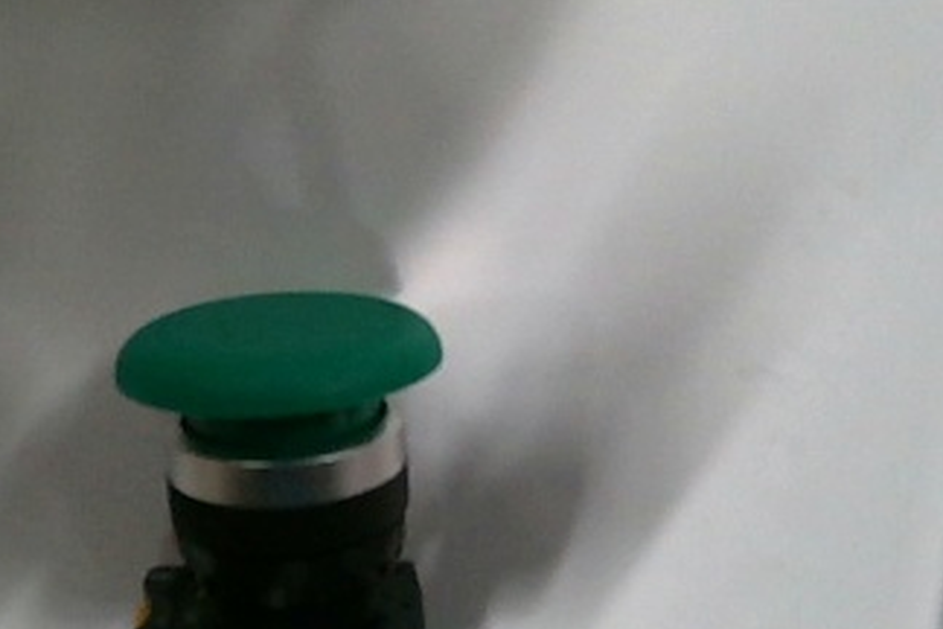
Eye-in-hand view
### Find the true width of the small green-capped push button located at (272, 374). Roughly is fine.
36 mm

### Camera-to-small green-capped push button located at (272, 374) range? Roughly is fine.
126 mm

